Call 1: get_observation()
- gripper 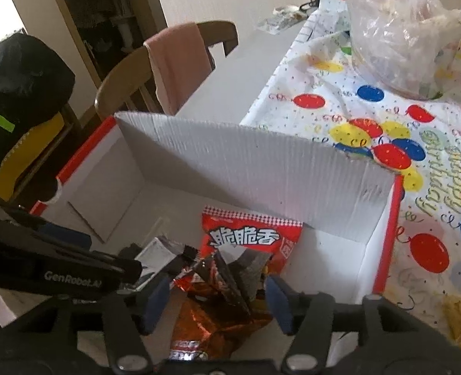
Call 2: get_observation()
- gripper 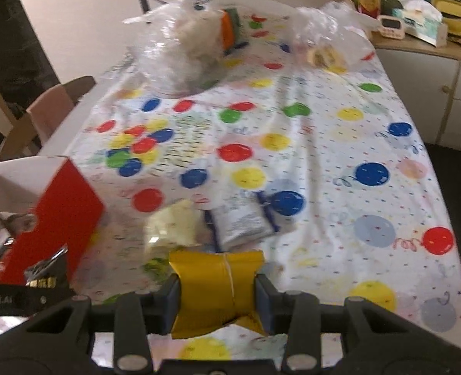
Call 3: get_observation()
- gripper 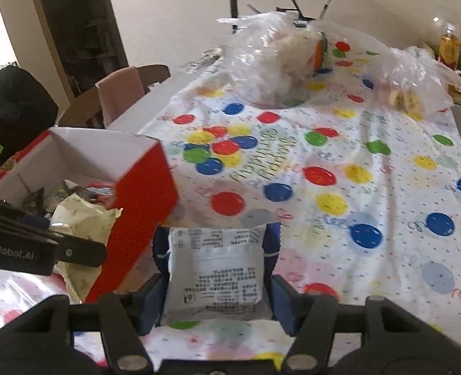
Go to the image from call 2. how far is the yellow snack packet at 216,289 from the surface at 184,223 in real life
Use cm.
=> 19.1
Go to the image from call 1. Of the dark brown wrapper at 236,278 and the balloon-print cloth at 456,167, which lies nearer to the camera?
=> dark brown wrapper
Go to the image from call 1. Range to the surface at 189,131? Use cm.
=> 25.7
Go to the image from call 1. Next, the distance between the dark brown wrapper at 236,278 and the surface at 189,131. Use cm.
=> 14.0
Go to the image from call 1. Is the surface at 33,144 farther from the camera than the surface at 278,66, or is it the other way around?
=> surface at 33,144
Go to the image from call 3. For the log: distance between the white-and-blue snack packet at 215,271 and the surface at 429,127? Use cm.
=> 59.5
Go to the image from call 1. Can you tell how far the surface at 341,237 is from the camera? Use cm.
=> 26.8
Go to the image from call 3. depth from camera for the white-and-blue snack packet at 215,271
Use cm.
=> 13.8
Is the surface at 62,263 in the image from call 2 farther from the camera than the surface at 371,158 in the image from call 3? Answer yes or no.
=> no
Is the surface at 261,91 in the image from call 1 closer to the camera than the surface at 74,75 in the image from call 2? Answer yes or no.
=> yes
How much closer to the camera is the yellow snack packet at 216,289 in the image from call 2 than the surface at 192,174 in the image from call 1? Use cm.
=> 17.4
